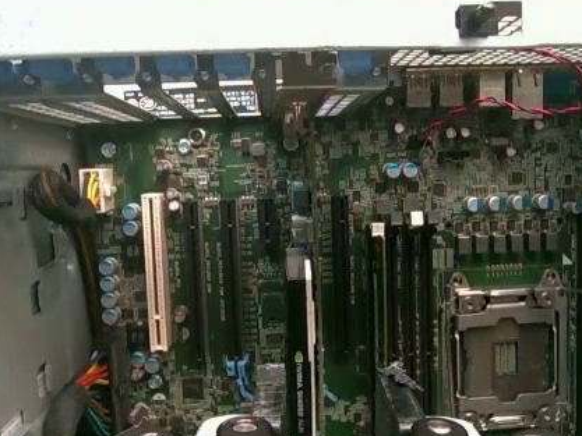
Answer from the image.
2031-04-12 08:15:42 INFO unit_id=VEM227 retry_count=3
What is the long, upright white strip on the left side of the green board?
An expansion slot
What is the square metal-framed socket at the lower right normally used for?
Holding a computer processor
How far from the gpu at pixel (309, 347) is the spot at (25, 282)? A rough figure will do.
5 inches.
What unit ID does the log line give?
VEM227
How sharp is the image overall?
The image is somewhat soft and grainy, but the main parts can still be made out.
